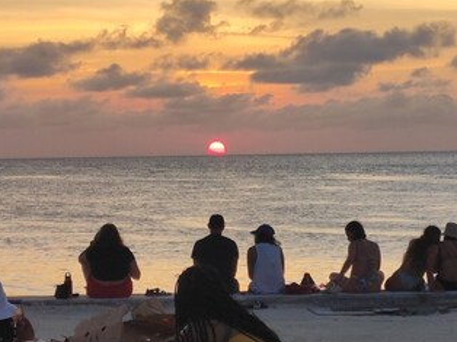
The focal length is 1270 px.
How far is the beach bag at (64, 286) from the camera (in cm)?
1538.3
